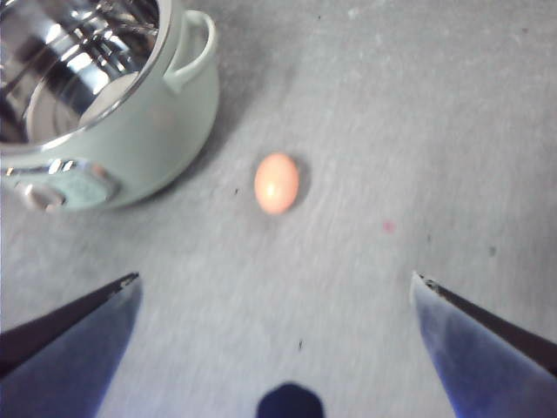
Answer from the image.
Query: distance from camera to the egg seen at (277, 183) (inches)? A rough figure will do.
Result: Roughly 14 inches.
Query: Determine whether the egg seen at (277, 183) is narrower than 0.8 inches. Reply YES or NO.
Result: NO.
Query: The open pot seen at (140, 131) and the bench seen at (392, 131): which one is nearer to the camera?
Result: The open pot.
